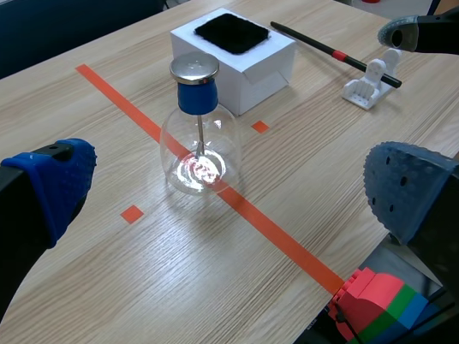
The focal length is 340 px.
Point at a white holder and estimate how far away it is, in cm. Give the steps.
Position in the image: (364, 91)
Edges: (352, 102), (399, 58)
Span in pixels = sqrt((399 - 352)**2 + (102 - 58)**2) = 64 px
Physical span ~ 9.2 cm
Depth = focal length * physical span / span in pixels = 340 * 9.2 / 64 = 48.9 cm
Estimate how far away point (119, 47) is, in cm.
64.1
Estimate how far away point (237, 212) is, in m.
0.39
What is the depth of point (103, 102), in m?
0.53
